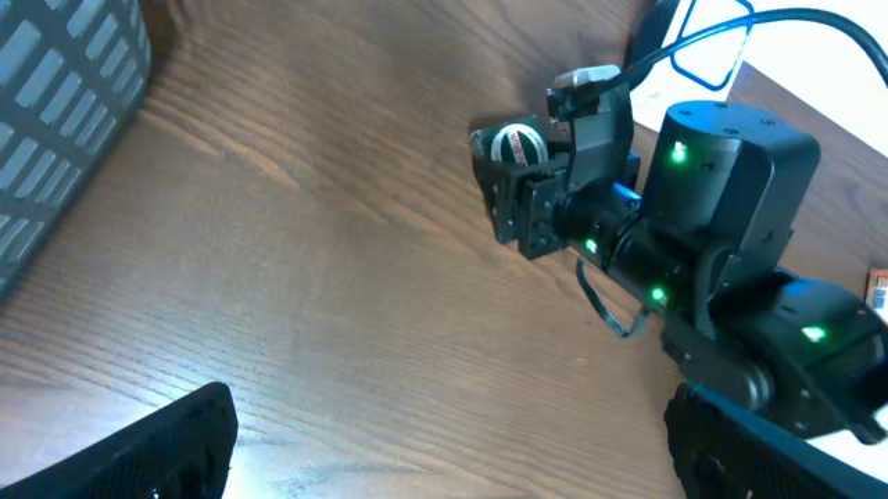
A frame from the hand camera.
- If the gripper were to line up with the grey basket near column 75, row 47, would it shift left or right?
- Left
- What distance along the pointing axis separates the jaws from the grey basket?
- 5.9 in
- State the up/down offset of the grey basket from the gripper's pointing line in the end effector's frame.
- 2.6 in up
